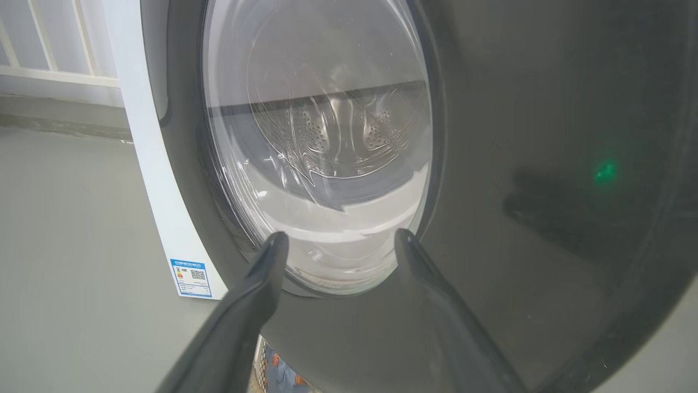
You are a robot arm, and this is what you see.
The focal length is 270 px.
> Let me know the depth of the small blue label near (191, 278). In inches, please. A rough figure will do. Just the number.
21
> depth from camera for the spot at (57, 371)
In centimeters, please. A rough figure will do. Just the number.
43
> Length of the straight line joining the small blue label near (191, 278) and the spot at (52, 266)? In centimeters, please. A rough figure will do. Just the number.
38
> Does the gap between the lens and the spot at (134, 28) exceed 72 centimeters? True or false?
False
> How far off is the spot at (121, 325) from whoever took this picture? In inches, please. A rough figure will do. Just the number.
20
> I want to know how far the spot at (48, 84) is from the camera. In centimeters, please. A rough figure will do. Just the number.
112
